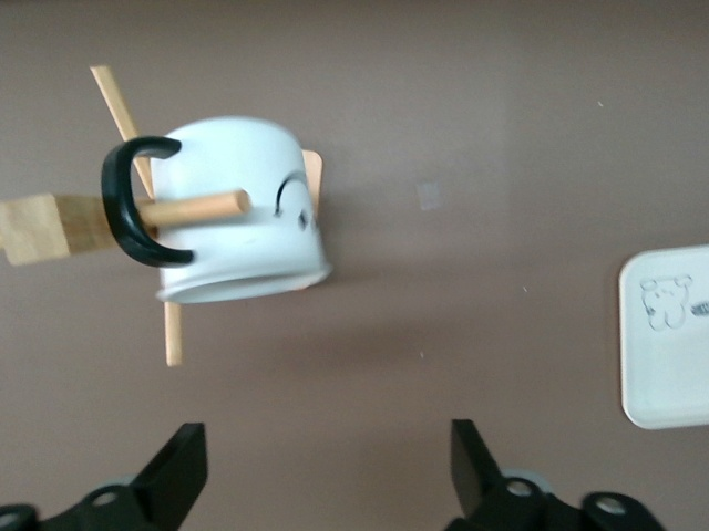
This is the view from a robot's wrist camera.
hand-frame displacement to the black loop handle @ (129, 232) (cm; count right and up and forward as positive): (-8, +8, +2)
